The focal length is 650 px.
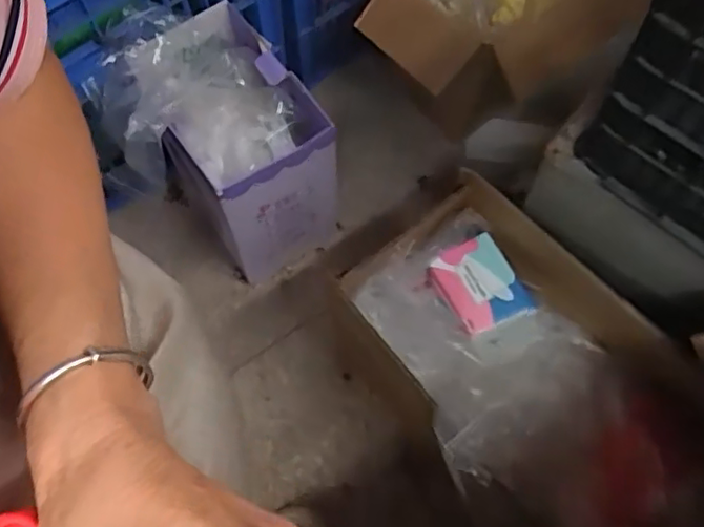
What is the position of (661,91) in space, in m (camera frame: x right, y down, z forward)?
(0.252, -0.147, 0.587)

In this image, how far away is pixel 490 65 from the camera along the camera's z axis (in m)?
1.024

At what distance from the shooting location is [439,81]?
3.463 ft

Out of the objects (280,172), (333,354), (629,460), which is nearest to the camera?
(629,460)

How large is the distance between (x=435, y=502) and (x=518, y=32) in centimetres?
70.1

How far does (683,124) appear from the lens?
594mm

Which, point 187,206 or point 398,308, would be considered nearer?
point 398,308

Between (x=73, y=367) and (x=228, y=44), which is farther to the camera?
(x=228, y=44)

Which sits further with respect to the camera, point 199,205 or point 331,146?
point 199,205

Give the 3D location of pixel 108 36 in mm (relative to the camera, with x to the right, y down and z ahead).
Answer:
(-343, -321, 843)

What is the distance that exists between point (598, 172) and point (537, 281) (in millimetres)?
215

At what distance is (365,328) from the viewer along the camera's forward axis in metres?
0.788

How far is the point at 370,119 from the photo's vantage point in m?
1.233

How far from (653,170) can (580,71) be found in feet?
1.979

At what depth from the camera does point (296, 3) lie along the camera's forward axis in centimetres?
104.2

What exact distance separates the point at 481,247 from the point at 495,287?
0.058m

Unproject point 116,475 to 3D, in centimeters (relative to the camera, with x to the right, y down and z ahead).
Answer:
(-7.8, 6.9, 20.8)

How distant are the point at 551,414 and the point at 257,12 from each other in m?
0.724

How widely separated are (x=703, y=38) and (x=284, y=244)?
656 millimetres

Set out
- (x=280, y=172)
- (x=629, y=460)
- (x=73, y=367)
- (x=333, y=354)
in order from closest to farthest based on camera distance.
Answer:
1. (x=73, y=367)
2. (x=629, y=460)
3. (x=280, y=172)
4. (x=333, y=354)

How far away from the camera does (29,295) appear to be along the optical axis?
0.236 m

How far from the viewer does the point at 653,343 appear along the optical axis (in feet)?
2.482

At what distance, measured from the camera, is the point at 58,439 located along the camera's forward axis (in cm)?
21.3
